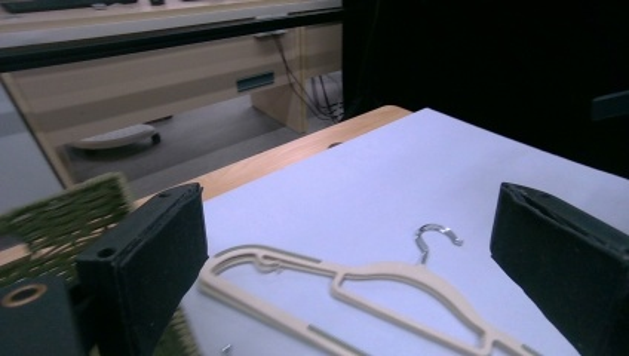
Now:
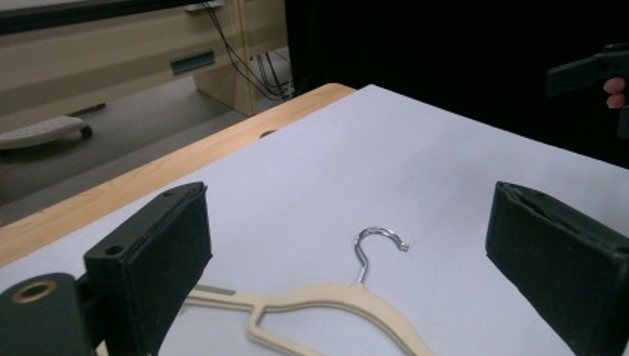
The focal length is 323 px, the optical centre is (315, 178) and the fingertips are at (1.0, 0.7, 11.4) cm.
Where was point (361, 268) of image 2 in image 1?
[421, 254]
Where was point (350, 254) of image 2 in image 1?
[412, 243]
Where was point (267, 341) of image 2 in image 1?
[349, 298]
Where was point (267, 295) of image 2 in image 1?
[347, 266]
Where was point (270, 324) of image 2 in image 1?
[349, 287]
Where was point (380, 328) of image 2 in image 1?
[439, 300]
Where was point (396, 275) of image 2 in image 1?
[452, 262]
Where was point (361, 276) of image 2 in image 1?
[421, 261]
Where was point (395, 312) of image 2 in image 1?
[452, 288]
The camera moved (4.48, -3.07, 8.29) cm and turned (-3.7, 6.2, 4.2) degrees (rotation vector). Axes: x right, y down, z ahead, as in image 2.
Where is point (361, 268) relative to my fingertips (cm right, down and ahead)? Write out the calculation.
Match in image 1: (421, 254)
Lens distortion: small
With the camera's turn undone = (421, 254) rotated by (3.7, -6.2, -4.2) degrees = (387, 224)
Disparity in y = 224 - 268 = -44 px
Pixels from centre = 224 - 178 = 46 px
Depth = (focal length * move down - pixels from centre * move ahead) / disparity = (323 * (-3.07) - 46 * 8.29) / (-44) = (-991.61 - 381.34) / (-44) = -1372.95 / (-44) = 31.2 cm
Right of the camera = (x - centre x) * depth / focal length = (361 - 315) * 31.2 / 323 = 4.4 cm
Down from the camera = (y - centre y) * depth / focal length = (268 - 178) * 31.2 / 323 = 8.7 cm
Offset = (right, down, depth) - fingertips = (4.4, 8.7, 31.2) - (1.0, 0.7, 11.4) = (3.4, 8.0, 19.8) cm
Would closing now pinch that exact spot? no
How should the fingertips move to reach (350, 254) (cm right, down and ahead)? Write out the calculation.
Match in image 1: (412, 243)
Lens distortion: small
With the camera's turn undone = (412, 243) rotated by (3.7, -6.2, -4.2) degrees = (378, 214)
Disparity in y = 214 - 254 = -40 px
Pixels from centre = 214 - 178 = 36 px
Depth = (focal length * move down - pixels from centre * move ahead) / disparity = (323 * (-3.07) - 36 * 8.29) / (-40) = (-991.61 - 298.44) / (-40) = -1290.05 / (-40) = 32.3 cm
Right of the camera = (x - centre x) * depth / focal length = (350 - 315) * 32.3 / 323 = 3.5 cm
Down from the camera = (y - centre y) * depth / focal length = (254 - 178) * 32.3 / 323 = 7.6 cm
Offset = (right, down, depth) - fingertips = (3.5, 7.6, 32.3) - (1.0, 0.7, 11.4) = (2.5, 6.9, 20.9) cm
Would closing now pinch that exact spot? no
